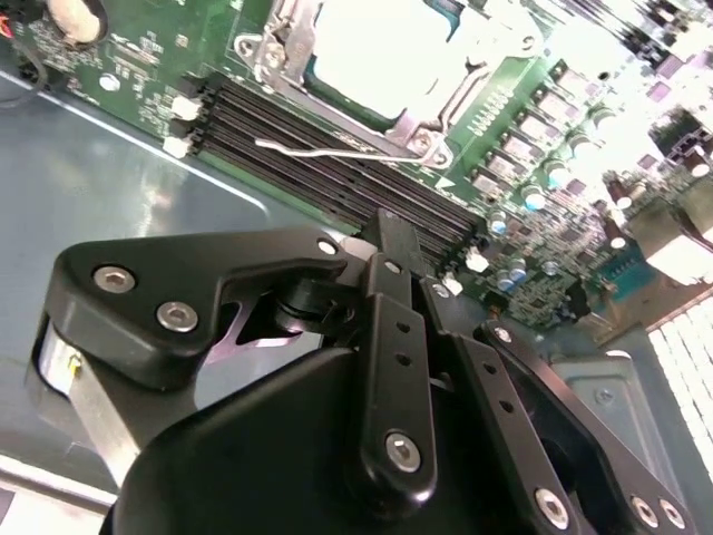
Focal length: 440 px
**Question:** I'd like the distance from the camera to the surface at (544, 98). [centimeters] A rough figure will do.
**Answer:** 17 cm

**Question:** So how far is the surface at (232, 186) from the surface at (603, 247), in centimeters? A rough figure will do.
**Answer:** 19 cm

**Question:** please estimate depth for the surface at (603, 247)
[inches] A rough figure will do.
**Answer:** 9 in

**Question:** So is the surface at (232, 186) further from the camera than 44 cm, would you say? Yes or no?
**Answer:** No

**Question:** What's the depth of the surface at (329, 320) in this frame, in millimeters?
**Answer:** 116 mm

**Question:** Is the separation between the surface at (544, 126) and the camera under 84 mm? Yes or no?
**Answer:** No

